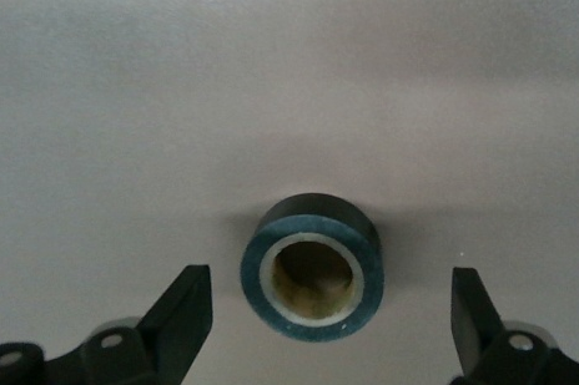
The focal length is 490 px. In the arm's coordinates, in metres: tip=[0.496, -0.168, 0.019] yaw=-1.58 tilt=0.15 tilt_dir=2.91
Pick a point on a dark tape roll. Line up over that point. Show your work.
Dark tape roll: at (311, 266)
Spot straight below the gripper: (336, 266)
Error right in the image ≈ -0.010 m
Error up in the image ≈ 0.000 m
Image right, in the arm's axes = (cos(yaw), sin(yaw)) = (cos(-1.58), sin(-1.58)) = (-0.009, -1.000)
Image up, in the arm's axes = (-sin(yaw), cos(yaw)) = (1.000, -0.009)
Move = error right · image right + error up · image up = -0.010 · (-0.009, -1.000) + 0.000 · (1.000, -0.009) = (0.000, 0.010) m
Target = tip + move = (0.496, -0.168) + (0.000, 0.010) = (0.496, -0.158) m
Length of the move = √(0.000² + 0.010²) = 0.010 m
Lined up before moving (within 0.02 m)? 0.010 < 0.02, so yes
